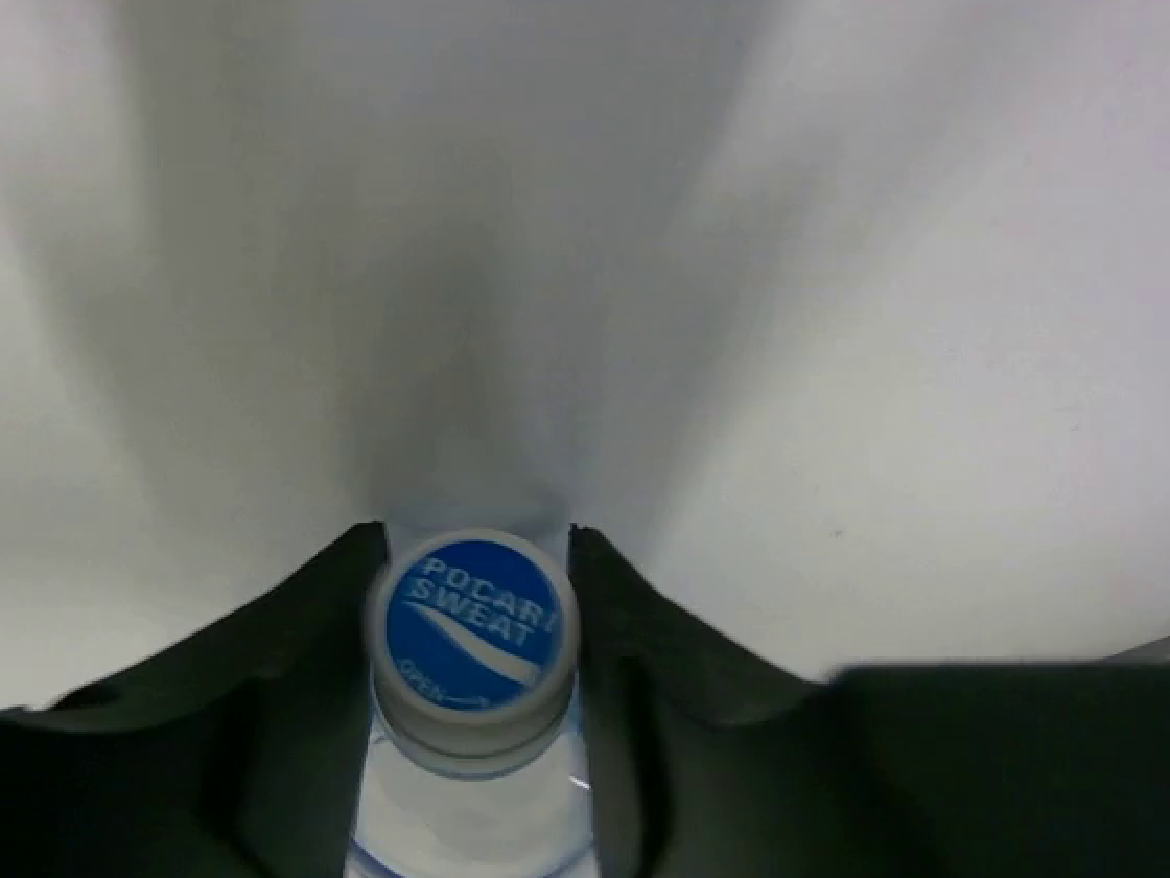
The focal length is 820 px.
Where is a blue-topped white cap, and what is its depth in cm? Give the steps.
Position in the image: (471, 617)
Edge pixels: (473, 529), (473, 774)
Size in the image = 774 − 529 = 245 px
Actual size ≈ 3.3 cm
Depth = focal length × actual size / size in the image = 820 × 3.3 / 245 = 11.0 cm
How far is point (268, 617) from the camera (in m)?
0.097
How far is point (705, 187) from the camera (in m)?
0.092
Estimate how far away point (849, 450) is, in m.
0.144
